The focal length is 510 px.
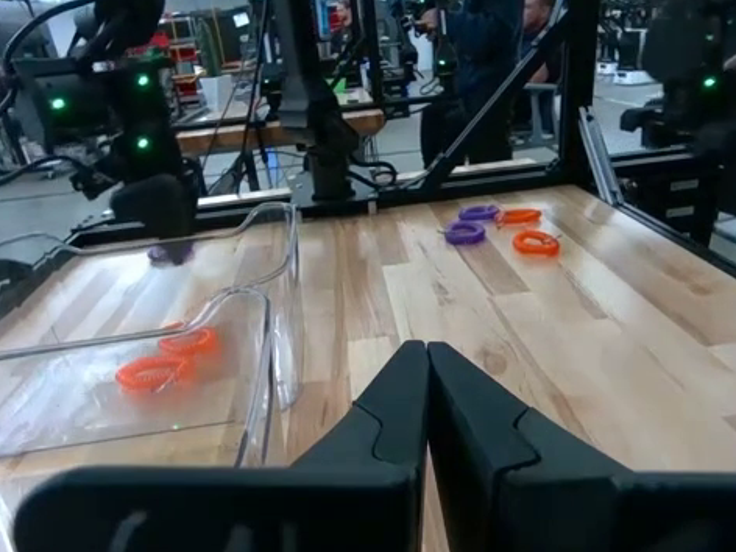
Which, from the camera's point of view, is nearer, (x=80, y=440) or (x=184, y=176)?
(x=80, y=440)

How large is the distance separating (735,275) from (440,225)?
1.070ft

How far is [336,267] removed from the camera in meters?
0.57

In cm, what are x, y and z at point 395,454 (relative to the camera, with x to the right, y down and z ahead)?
(0.3, 2.1, 6.0)

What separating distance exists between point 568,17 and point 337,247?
0.43 meters

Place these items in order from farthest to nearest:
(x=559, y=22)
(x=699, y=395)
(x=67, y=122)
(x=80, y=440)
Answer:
(x=559, y=22), (x=67, y=122), (x=80, y=440), (x=699, y=395)

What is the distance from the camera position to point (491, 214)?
66.3 cm

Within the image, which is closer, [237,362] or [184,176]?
[237,362]

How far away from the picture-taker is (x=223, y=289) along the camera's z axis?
55.9cm

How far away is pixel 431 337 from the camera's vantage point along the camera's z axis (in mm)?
416

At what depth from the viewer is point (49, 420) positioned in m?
0.38

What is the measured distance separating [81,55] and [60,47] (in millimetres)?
25

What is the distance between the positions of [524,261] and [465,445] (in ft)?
1.58

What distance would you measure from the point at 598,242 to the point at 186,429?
45.5cm

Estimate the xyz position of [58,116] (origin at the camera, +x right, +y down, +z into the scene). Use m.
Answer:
(-0.276, -0.143, 0.461)

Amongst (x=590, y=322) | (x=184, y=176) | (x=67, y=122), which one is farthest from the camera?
(x=184, y=176)

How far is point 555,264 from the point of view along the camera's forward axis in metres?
0.52

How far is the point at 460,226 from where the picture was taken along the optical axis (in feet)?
2.07

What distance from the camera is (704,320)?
393 mm

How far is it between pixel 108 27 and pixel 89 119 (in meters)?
0.08

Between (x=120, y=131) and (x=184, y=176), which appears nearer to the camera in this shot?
(x=120, y=131)

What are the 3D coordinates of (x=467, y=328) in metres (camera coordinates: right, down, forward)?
(0.084, 0.044, 0.425)

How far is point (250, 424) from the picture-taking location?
340 millimetres
